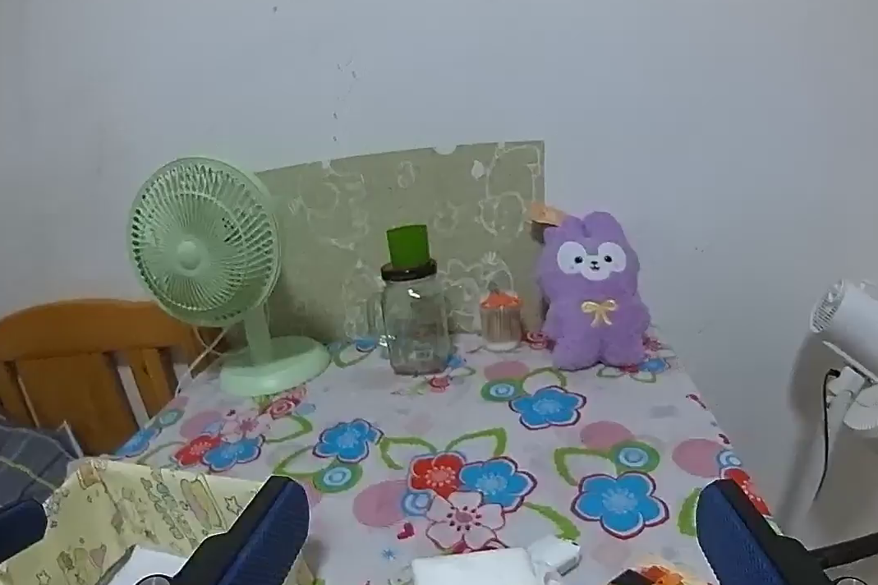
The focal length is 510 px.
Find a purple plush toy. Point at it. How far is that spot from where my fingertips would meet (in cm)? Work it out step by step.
Where the fingertips would meet: at (505, 482), depth ≈ 12.9 cm
Purple plush toy: at (598, 319), depth ≈ 62.2 cm
Forward = object depth - fingertip depth = 62.2 - 12.9 = 49.3 cm
Right of the fingertips ≈ 12.0 cm
Down from the fingertips ≈ -6.6 cm
Straight-line distance = √(forward² + right² + down²) = √(49.3² + 12.0² + (-6.6)²) = 51.2 cm
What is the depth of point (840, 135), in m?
0.645
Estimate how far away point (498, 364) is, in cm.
67.2
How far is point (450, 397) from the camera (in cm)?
59.5
